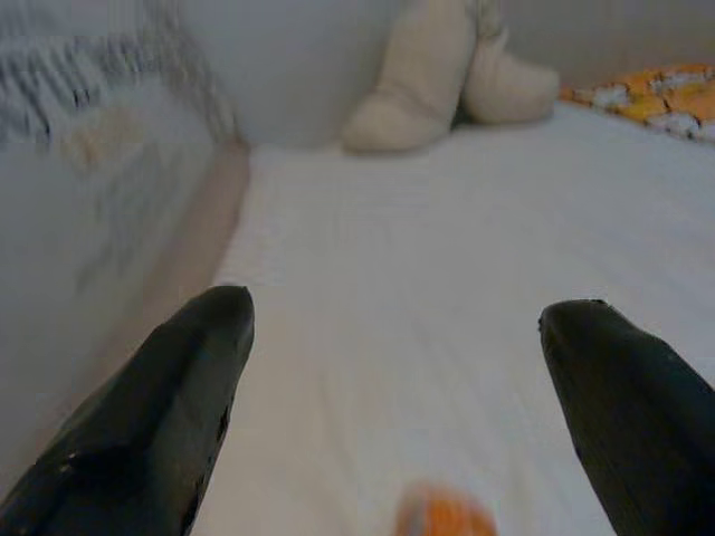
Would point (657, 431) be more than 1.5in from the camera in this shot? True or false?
true
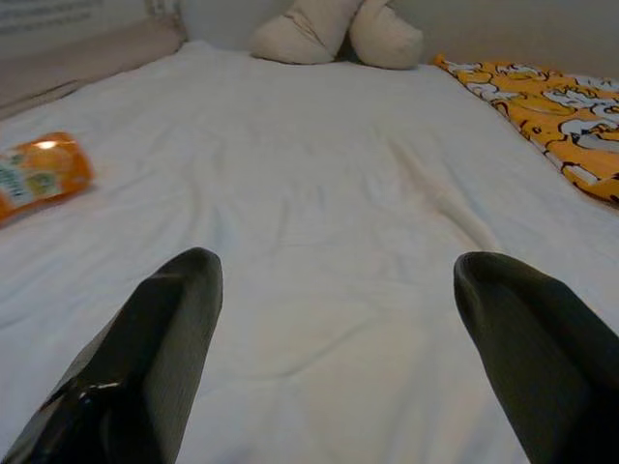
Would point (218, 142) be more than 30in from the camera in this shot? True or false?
false
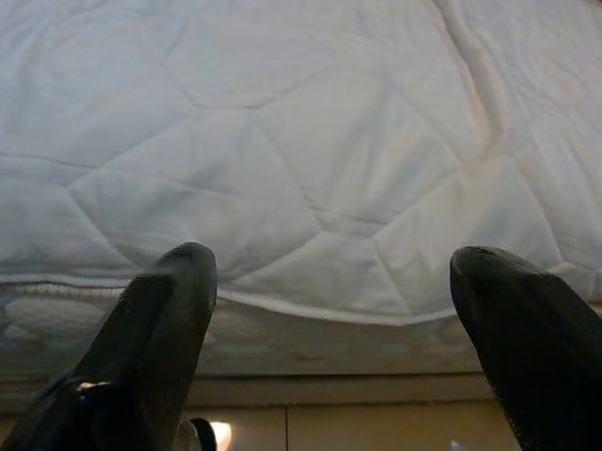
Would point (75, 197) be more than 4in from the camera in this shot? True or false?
true
